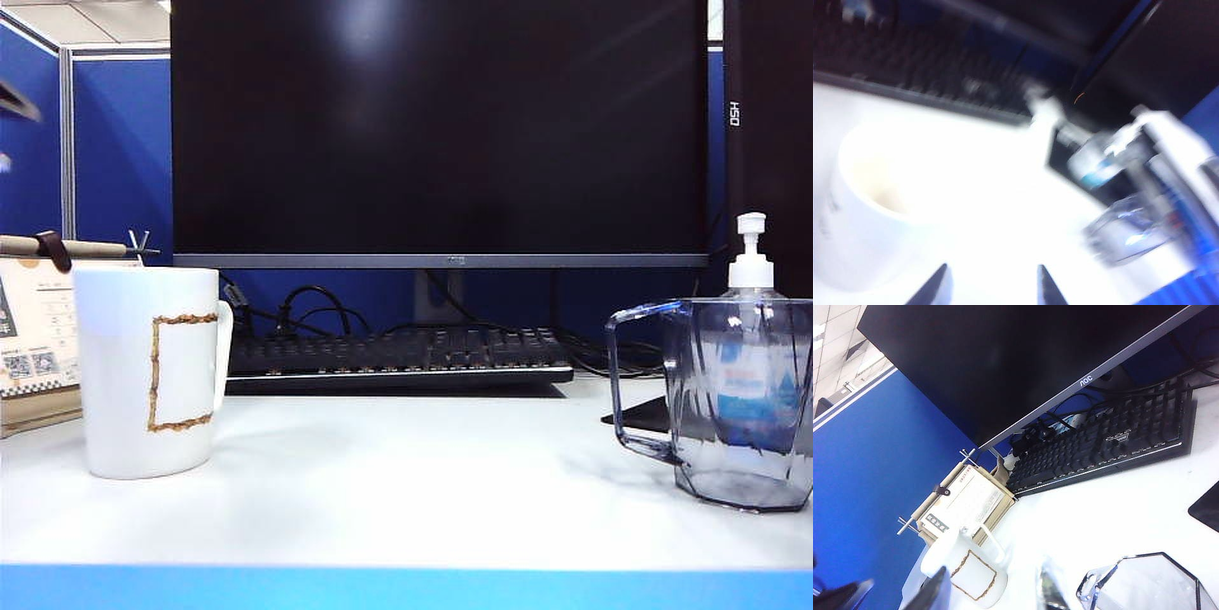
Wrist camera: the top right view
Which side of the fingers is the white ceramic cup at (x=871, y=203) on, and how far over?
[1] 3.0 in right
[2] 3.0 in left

[2]

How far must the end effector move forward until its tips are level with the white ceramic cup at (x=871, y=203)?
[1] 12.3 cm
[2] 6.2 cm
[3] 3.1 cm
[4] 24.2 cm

[2]

